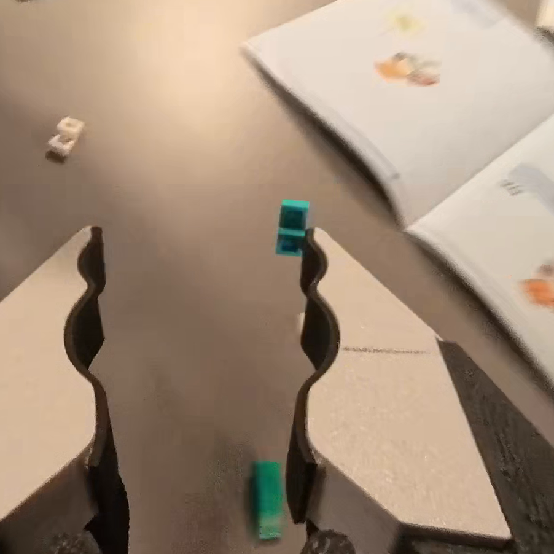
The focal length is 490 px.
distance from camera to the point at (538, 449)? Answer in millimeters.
79 millimeters
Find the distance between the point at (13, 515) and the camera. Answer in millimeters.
59 millimeters
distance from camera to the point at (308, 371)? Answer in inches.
7.8 inches
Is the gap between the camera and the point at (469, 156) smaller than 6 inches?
No
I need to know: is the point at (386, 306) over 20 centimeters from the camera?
No
